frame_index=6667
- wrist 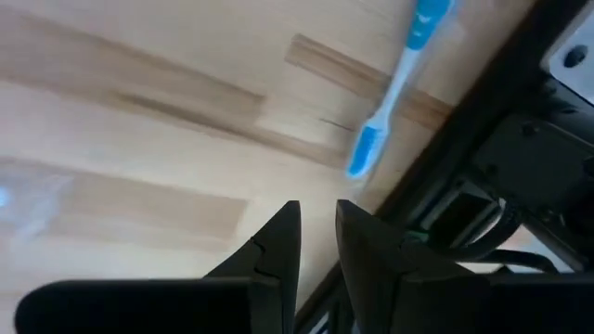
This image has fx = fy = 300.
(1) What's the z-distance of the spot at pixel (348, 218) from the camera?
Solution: Roughly 3.5 inches from the viewpoint.
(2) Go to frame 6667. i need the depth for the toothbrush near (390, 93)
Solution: Depth: 5.6 inches.
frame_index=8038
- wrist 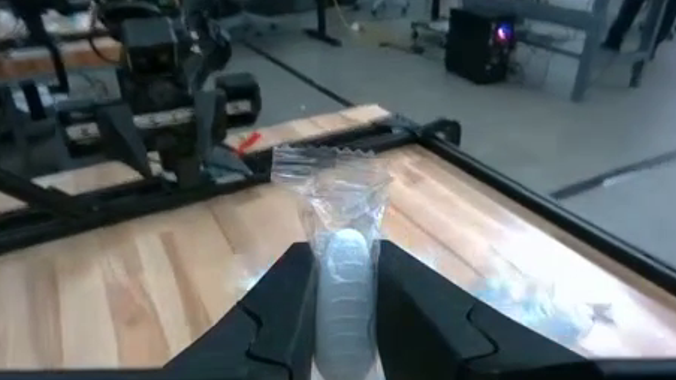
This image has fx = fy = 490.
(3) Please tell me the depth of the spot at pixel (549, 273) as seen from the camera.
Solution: Looks like 20.5 inches.
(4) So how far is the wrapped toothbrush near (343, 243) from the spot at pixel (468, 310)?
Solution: Straight line: 1.5 inches.
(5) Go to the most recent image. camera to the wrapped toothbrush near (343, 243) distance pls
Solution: Its depth is about 4.1 inches.
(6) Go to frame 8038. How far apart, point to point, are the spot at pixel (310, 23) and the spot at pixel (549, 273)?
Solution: It's about 193.3 inches.
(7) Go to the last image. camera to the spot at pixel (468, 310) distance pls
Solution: I'd estimate 2.9 inches.
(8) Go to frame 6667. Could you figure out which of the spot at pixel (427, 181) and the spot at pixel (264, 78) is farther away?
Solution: The spot at pixel (427, 181) is deeper.
